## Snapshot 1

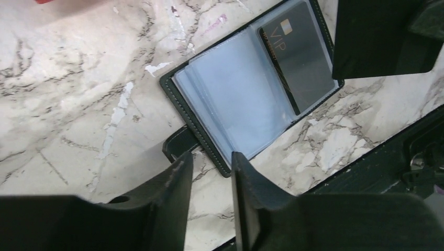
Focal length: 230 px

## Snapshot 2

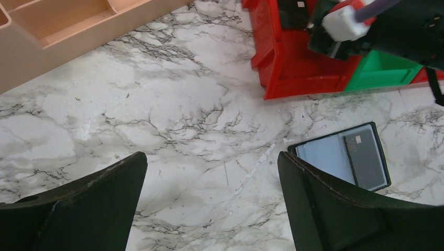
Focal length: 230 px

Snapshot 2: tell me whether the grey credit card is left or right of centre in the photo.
Right.
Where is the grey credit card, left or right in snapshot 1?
Right.
